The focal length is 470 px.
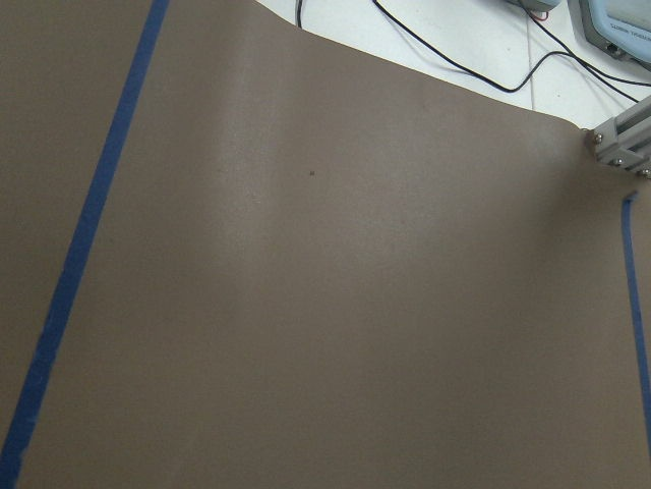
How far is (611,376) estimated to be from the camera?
1.116 feet

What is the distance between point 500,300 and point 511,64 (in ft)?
1.240

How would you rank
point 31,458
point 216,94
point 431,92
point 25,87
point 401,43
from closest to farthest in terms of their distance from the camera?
point 31,458 → point 25,87 → point 216,94 → point 431,92 → point 401,43

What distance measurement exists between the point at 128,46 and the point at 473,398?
31.2 cm

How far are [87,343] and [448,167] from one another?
264 mm

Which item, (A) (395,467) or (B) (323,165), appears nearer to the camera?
(A) (395,467)

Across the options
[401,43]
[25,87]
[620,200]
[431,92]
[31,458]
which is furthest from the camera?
[401,43]

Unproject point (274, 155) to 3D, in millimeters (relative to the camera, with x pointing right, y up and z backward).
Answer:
(-34, 60, -308)

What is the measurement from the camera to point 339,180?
0.318 metres

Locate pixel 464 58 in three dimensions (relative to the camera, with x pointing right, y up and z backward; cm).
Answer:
(16.3, 22.3, -55.9)

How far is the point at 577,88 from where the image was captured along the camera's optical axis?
2.000 ft

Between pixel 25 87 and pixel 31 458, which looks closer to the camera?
pixel 31 458

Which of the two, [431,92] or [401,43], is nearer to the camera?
[431,92]

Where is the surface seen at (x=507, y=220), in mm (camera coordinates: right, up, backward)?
(136, 20, -356)

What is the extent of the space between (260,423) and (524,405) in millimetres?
174

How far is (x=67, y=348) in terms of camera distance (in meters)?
0.234

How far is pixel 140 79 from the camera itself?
29.4 centimetres

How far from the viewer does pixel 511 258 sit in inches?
13.62

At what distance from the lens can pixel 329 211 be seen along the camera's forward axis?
308mm

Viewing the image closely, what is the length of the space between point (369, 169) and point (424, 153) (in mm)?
50

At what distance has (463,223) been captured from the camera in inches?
13.46

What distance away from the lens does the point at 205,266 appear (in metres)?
0.270

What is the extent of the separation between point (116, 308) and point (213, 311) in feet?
0.163
